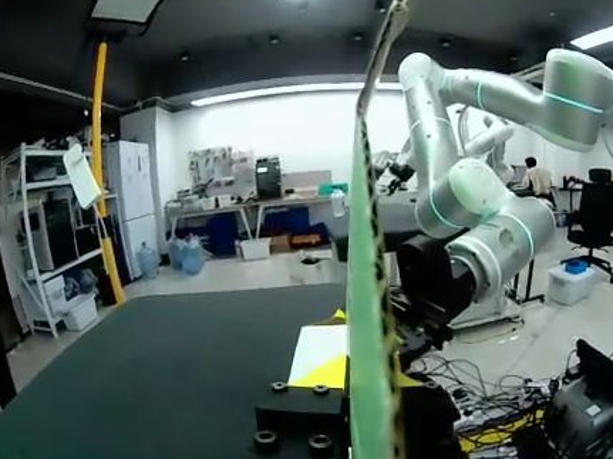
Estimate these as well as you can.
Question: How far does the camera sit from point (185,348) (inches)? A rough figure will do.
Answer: 19 in.

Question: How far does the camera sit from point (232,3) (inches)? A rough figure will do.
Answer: 114 in.

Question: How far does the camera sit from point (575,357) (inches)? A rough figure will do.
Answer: 42 in.

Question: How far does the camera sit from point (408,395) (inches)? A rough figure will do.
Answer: 3 in.

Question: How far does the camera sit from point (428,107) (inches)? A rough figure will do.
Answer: 22 in.

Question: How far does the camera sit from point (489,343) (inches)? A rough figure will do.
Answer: 58 in.

